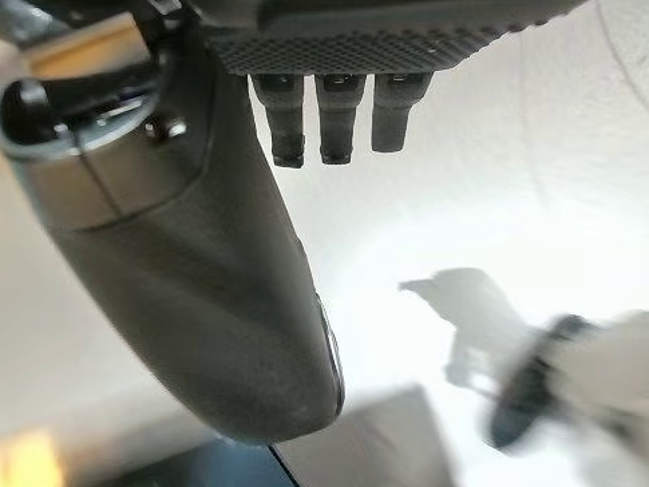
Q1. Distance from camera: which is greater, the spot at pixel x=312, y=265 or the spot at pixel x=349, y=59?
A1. spot at pixel x=312, y=265

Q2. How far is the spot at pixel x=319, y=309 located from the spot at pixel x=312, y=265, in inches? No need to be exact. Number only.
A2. 12

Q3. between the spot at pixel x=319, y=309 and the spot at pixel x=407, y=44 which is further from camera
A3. spot at pixel x=319, y=309

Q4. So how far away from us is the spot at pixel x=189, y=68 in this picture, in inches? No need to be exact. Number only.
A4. 2

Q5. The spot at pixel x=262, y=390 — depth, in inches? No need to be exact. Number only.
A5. 3

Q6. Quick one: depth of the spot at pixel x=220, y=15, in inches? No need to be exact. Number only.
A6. 2

